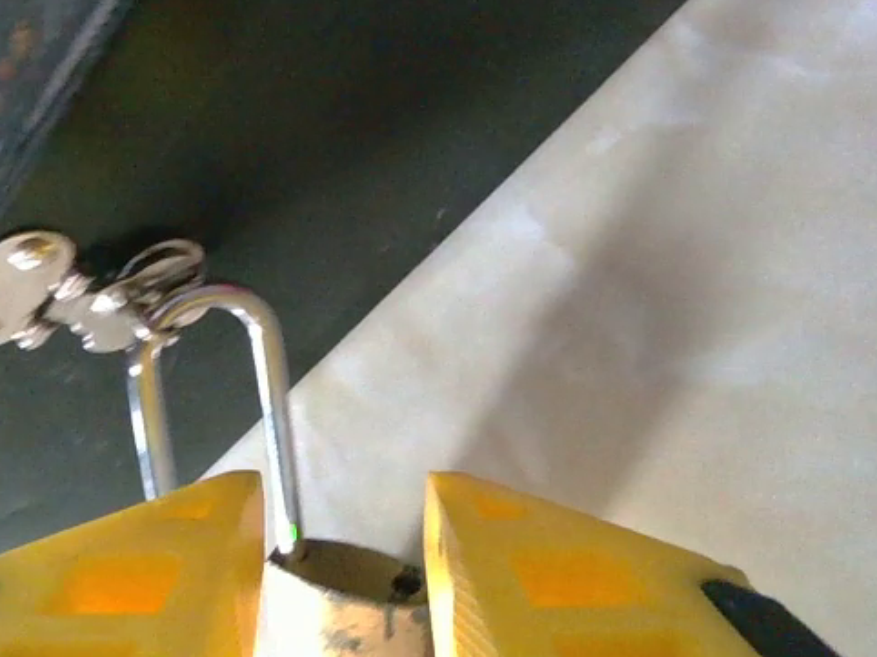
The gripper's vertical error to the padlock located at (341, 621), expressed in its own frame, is 34 millimeters down.
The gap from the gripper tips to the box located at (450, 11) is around 65 millimeters.
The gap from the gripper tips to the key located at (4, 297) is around 52 millimeters.
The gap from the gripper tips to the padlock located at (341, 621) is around 34 millimeters.
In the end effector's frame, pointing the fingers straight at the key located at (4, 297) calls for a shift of 44 millimeters left and 26 millimeters up.
